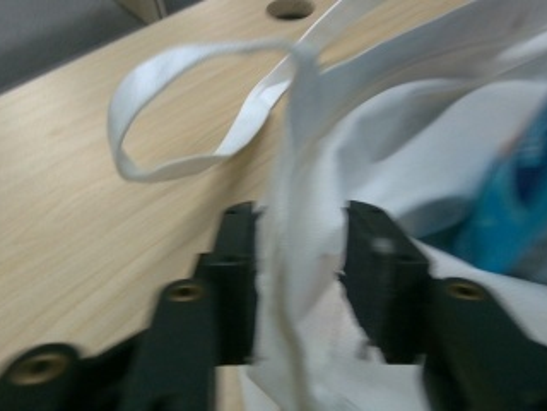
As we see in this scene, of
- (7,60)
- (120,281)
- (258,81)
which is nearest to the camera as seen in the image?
(120,281)

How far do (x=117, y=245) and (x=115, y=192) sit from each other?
4.4 cm

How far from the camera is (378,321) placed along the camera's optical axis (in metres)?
0.079

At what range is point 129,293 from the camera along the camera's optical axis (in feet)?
0.688

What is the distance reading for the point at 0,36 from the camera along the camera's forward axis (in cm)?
167.4

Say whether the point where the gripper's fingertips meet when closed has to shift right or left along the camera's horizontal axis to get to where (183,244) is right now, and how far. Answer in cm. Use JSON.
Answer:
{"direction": "left", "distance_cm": 6.4}

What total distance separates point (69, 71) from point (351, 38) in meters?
0.266

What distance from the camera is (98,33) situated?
1.659m

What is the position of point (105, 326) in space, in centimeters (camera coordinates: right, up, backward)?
(-9.1, -6.5, -19.9)

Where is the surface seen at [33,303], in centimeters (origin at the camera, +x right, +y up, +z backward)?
(-13.7, -5.6, -20.9)

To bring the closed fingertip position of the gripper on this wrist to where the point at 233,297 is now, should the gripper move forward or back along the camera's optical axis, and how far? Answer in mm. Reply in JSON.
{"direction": "back", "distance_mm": 36}

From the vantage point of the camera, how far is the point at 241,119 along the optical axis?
287mm

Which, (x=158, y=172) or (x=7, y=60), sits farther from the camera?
(x=7, y=60)

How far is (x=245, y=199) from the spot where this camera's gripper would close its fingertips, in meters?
0.134

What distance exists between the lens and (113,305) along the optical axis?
0.206 metres

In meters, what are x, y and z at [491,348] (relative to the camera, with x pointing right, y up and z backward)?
(0.033, -0.021, -0.055)

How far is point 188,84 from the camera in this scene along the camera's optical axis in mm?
321

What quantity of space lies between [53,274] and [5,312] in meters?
0.030

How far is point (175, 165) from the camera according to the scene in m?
0.254

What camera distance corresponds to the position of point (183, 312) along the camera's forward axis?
65 millimetres

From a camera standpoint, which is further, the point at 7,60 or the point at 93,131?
the point at 7,60

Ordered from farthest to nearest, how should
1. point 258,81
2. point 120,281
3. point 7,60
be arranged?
1. point 7,60
2. point 258,81
3. point 120,281

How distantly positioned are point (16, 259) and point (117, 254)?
0.208ft

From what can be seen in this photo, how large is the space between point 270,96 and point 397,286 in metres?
0.249

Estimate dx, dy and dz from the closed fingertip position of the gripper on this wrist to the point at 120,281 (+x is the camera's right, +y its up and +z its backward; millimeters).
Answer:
(-98, -37, -101)
